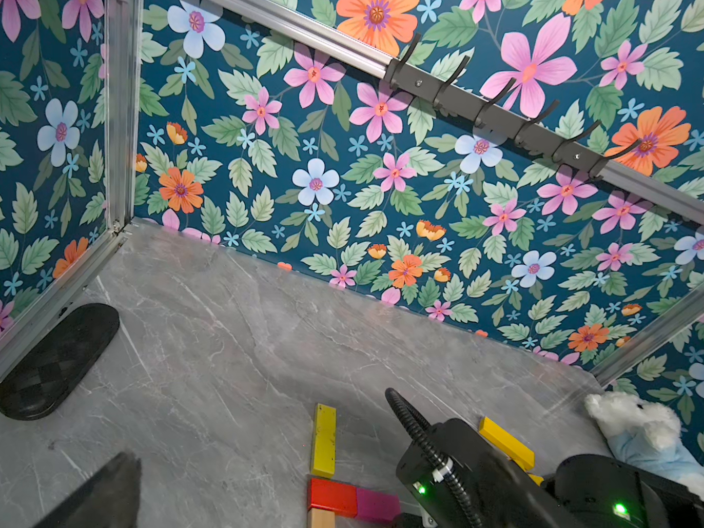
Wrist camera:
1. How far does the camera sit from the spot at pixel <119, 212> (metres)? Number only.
0.638
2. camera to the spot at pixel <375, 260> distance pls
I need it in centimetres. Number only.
74.7
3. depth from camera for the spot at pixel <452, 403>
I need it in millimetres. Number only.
637
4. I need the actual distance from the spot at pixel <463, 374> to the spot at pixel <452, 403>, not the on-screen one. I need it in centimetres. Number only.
9.3
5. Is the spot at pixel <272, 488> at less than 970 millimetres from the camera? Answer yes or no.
yes
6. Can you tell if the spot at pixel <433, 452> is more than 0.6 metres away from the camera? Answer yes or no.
no
